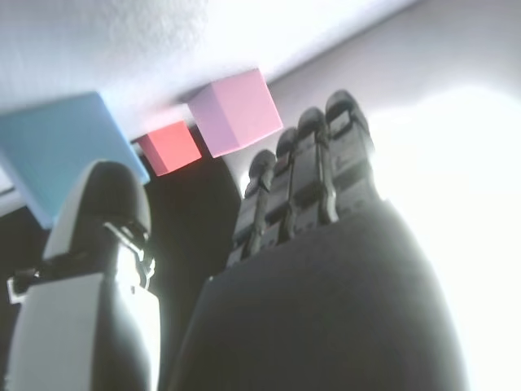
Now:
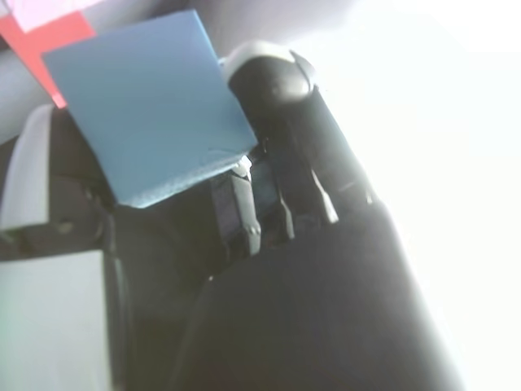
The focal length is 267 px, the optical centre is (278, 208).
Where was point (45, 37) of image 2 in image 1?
[171, 144]
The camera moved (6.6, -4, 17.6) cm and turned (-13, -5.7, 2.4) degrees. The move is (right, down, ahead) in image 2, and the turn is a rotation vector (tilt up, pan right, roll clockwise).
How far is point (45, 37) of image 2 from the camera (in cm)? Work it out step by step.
Match in image 1: (171, 144)
Lens distortion: too large to triangulate
Depth by eye ~ 22.1 cm
